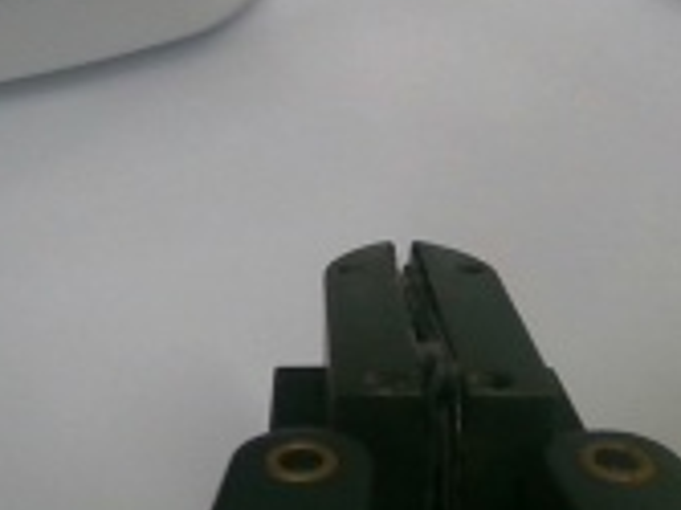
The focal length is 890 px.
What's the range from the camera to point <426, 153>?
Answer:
The depth is 19.3 centimeters.
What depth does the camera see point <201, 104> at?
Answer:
20.6 centimeters or so.
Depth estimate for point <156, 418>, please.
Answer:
17.1 centimeters, roughly.
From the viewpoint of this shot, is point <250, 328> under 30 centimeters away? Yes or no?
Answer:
Yes
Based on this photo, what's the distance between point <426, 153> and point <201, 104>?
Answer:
About 5.4 centimeters apart.
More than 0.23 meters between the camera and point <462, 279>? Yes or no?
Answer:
No
